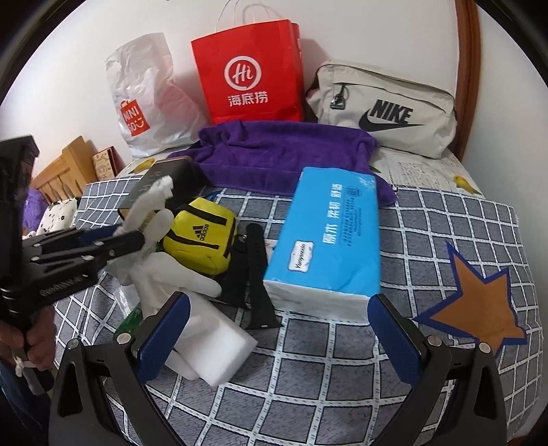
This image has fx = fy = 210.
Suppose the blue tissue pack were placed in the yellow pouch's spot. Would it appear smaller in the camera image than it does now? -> yes
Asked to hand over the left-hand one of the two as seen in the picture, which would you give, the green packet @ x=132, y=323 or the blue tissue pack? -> the green packet
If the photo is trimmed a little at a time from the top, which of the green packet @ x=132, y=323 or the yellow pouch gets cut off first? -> the yellow pouch
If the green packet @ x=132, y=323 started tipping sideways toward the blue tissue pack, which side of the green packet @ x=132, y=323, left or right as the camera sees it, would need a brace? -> right
